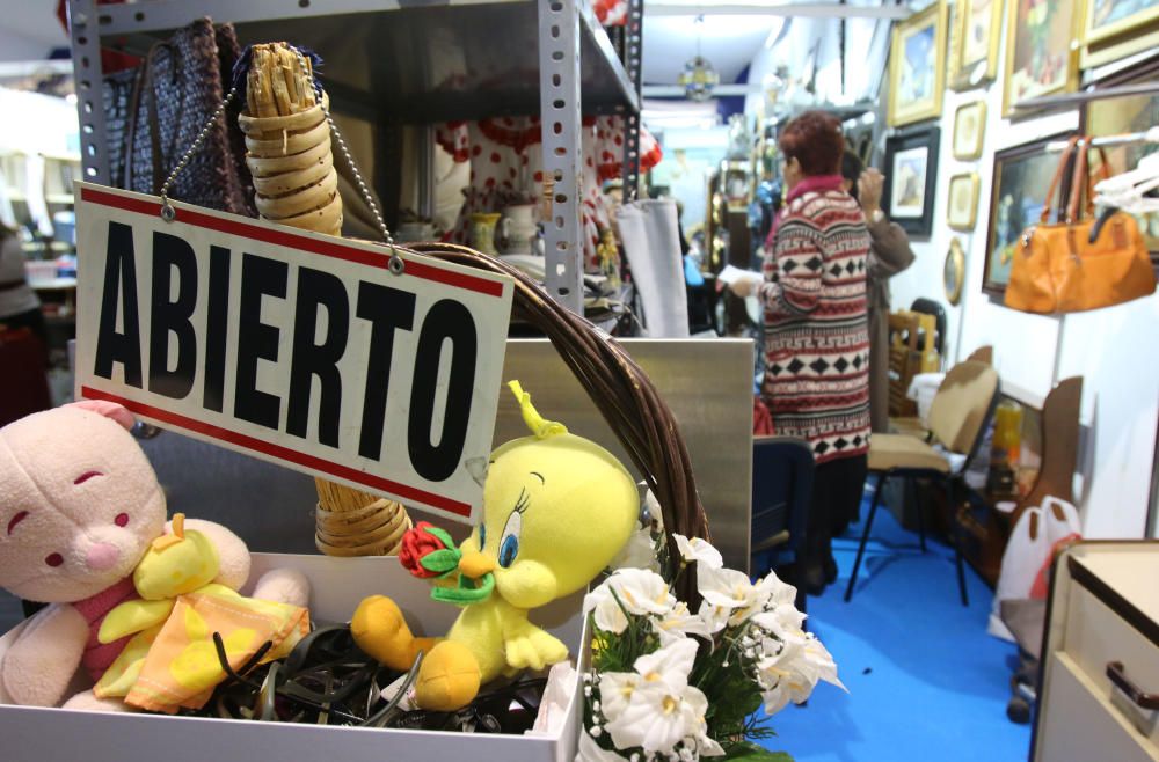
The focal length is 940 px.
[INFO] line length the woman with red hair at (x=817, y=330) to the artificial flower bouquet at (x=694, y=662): 86.8 inches.
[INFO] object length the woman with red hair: 54.5 inches.
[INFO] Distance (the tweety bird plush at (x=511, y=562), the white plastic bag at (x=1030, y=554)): 92.2 inches.
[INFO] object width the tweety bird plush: 5.4 inches.
